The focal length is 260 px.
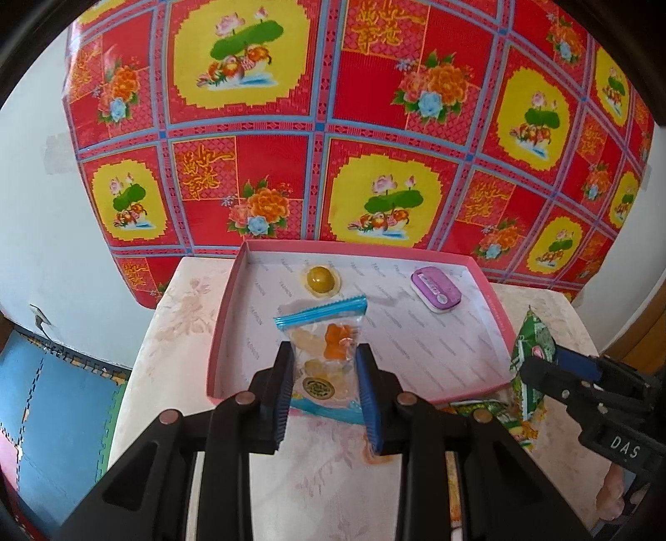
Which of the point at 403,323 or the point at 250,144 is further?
the point at 403,323

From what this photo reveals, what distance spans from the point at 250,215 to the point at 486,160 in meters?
0.252

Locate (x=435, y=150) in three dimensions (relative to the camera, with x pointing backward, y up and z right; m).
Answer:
(-0.197, 0.124, 0.105)

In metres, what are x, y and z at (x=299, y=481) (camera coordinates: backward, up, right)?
(-0.138, -0.137, -0.016)

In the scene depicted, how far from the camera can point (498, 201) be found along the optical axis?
0.229 m

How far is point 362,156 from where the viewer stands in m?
0.207

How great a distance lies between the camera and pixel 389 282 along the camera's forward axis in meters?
0.282

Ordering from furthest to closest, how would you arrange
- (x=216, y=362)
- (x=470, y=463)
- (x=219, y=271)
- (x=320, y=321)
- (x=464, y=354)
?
1. (x=219, y=271)
2. (x=464, y=354)
3. (x=216, y=362)
4. (x=320, y=321)
5. (x=470, y=463)

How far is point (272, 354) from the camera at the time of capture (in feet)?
0.677

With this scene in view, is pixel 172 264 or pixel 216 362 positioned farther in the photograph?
pixel 172 264

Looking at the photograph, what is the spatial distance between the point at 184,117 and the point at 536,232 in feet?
1.406

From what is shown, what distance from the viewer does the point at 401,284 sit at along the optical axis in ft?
0.925

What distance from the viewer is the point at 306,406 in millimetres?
114

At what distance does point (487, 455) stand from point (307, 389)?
84mm

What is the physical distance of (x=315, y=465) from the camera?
147 millimetres

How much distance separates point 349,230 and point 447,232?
115 millimetres

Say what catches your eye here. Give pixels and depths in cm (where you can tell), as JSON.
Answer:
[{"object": "clear blue-edged gummy packet", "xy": [323, 346]}, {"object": "pink cardboard tray", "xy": [491, 300], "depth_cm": 24.5}]

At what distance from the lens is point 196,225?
0.831 feet
